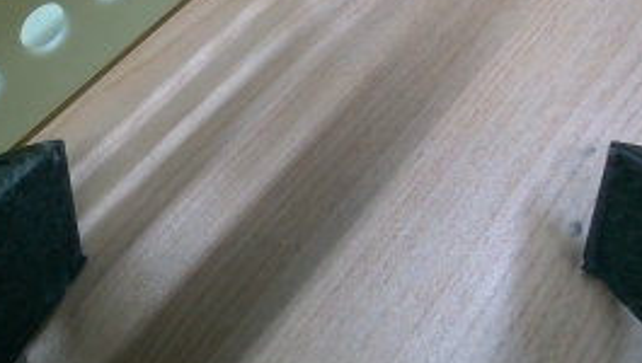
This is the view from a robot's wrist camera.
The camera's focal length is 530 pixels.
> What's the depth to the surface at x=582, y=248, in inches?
4.0
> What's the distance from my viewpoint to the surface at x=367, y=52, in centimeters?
11.4
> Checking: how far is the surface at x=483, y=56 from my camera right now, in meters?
0.116
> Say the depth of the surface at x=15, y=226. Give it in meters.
0.068
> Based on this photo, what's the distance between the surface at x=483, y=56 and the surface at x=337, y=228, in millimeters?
51
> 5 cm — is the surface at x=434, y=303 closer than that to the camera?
No.
